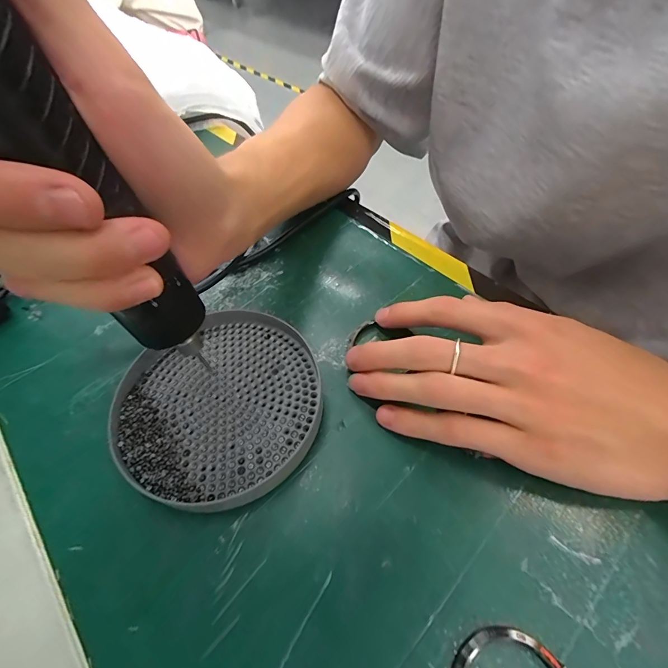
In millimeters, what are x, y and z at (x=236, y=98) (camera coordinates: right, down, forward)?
(-127, -309, 466)

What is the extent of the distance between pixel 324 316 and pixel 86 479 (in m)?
0.165

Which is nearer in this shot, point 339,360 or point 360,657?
point 360,657

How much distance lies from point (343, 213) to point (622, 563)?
282 mm

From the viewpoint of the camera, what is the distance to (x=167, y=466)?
18.3 centimetres

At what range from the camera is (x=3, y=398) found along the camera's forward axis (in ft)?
0.732

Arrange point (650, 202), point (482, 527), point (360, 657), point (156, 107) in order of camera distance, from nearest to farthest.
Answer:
point (156, 107)
point (360, 657)
point (482, 527)
point (650, 202)

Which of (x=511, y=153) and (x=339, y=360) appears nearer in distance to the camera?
(x=339, y=360)

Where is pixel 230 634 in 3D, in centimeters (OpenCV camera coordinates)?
(-4.4, 12.7, 15.0)

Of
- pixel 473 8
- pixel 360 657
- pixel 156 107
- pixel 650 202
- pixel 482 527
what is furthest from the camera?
pixel 473 8

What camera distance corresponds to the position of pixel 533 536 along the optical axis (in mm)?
165

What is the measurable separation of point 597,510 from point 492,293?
14.2 centimetres

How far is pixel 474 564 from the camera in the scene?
159mm

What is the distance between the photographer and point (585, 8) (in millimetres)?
183

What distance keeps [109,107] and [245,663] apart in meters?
0.208

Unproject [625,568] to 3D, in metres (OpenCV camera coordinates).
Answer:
(0.126, 0.101, 0.153)

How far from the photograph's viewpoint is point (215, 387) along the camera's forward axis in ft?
0.690

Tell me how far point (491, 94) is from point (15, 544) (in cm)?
39.2

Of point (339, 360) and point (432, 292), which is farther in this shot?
point (432, 292)

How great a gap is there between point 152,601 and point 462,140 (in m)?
0.353

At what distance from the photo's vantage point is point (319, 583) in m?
0.159

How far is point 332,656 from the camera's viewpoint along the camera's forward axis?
145 mm

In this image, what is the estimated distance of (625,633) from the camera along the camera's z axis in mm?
143
